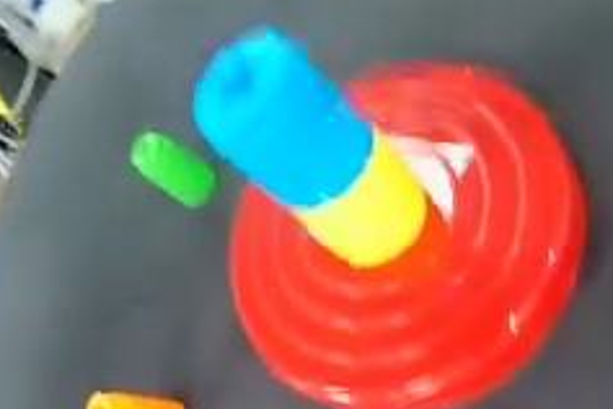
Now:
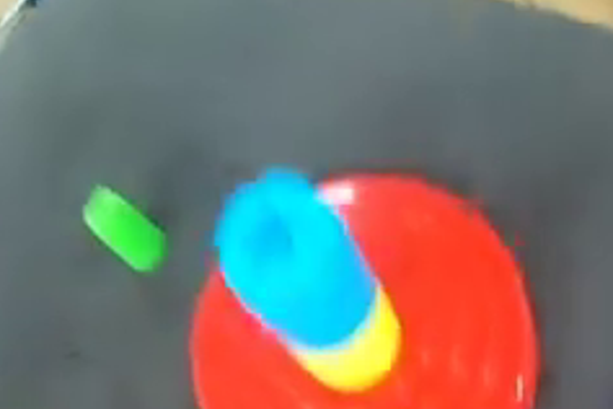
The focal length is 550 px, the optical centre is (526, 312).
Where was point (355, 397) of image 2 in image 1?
[383, 270]
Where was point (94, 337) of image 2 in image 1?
[156, 278]
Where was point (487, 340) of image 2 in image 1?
[522, 196]
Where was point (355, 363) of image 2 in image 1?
[371, 227]
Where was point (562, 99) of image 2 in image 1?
out of view
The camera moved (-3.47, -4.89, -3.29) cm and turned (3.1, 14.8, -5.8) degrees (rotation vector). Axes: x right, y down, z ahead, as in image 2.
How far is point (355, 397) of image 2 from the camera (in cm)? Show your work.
In image 1: (383, 270)
Lens distortion: too large to triangulate
Depth ≈ 22.7 cm
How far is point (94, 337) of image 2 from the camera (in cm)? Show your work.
In image 1: (156, 278)
Lens distortion: too large to triangulate
Depth ≈ 25.0 cm
